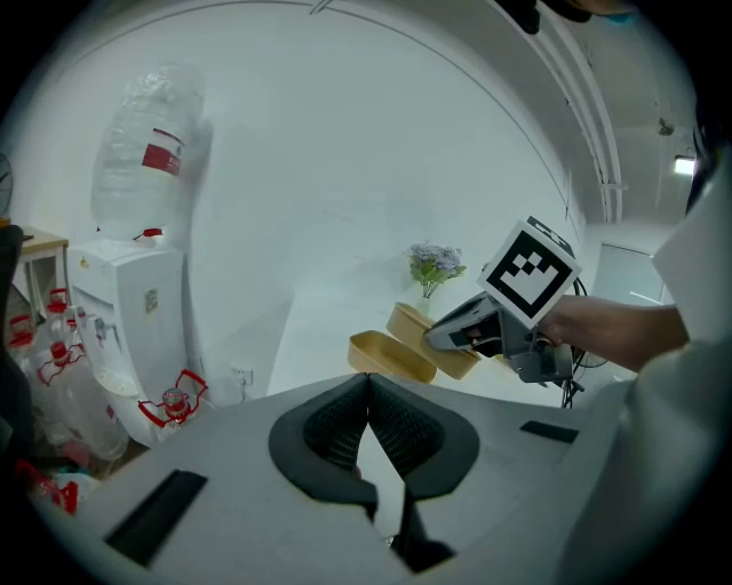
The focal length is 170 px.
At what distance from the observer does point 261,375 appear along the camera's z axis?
24.95 inches

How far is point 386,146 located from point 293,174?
1.156ft

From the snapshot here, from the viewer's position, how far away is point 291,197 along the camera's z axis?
0.501m

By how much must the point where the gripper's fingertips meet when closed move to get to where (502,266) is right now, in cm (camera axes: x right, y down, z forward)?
(10.4, -7.3, 1.0)

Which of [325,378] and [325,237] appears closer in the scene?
[325,378]

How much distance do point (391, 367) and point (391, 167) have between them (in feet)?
2.179

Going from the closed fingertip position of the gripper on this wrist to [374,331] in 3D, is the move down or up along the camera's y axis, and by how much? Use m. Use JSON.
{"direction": "down", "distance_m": 0.044}

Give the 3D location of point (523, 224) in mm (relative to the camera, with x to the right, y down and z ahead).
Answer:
(123, -52, 103)

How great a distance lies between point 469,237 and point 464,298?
324 millimetres

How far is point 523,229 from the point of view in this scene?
0.341 ft

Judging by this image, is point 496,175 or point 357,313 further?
point 496,175

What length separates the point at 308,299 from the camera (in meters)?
0.596

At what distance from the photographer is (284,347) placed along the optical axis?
0.306 metres

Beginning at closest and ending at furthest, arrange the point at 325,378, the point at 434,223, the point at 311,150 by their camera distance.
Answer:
1. the point at 325,378
2. the point at 311,150
3. the point at 434,223

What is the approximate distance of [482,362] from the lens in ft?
1.605

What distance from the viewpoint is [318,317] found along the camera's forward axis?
0.492m

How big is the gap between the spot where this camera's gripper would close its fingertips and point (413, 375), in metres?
0.282

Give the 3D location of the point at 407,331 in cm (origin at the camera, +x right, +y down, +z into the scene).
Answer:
(6.4, 6.4, 26.2)

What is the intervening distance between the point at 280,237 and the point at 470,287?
91.7cm

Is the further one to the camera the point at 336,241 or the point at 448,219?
the point at 448,219

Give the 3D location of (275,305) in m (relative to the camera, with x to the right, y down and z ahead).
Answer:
(-0.333, 0.053, 0.582)

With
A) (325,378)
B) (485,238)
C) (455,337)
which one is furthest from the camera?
(485,238)

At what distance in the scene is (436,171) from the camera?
0.614 meters

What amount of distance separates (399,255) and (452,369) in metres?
0.522

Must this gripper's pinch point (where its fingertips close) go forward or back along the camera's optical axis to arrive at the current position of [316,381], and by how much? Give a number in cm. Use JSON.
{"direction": "forward", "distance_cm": 14.3}

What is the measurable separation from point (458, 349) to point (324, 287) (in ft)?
1.686

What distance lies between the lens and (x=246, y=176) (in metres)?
0.434
